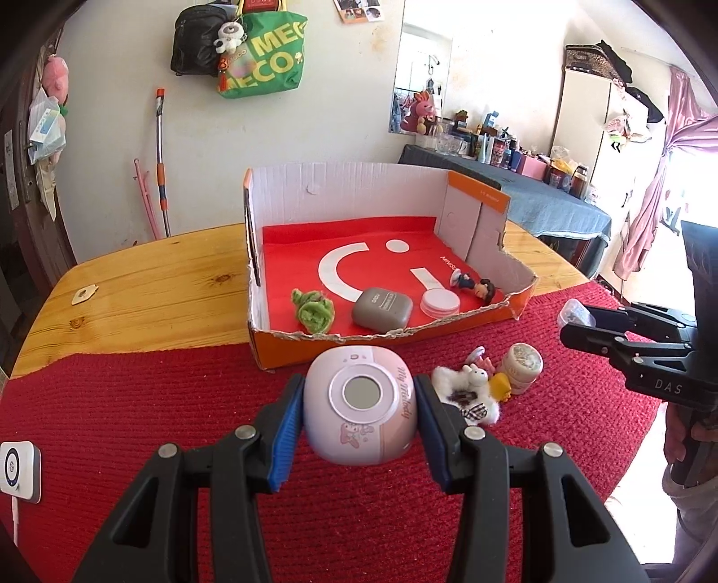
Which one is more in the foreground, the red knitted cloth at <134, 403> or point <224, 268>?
red knitted cloth at <134, 403>
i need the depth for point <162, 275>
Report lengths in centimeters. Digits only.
29.9
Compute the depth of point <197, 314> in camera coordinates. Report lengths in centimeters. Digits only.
25.1
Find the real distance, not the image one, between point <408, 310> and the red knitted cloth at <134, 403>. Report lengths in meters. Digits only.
0.252
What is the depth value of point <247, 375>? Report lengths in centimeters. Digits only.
20.0
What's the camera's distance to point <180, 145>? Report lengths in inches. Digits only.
33.4
